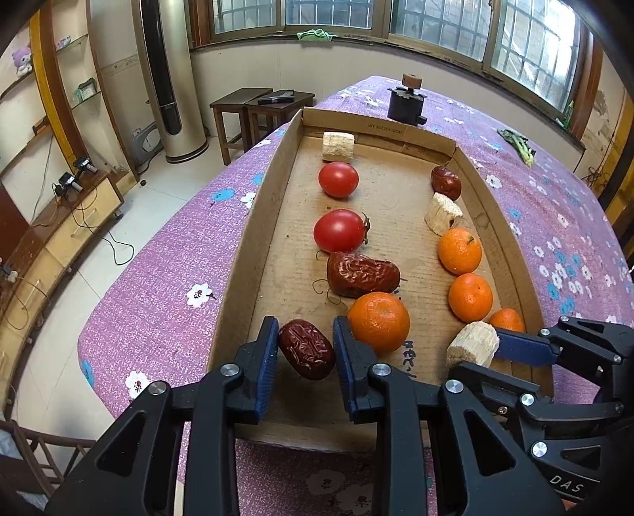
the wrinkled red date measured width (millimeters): 21
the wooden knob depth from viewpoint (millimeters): 292
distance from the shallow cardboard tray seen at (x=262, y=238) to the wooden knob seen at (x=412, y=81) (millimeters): 371
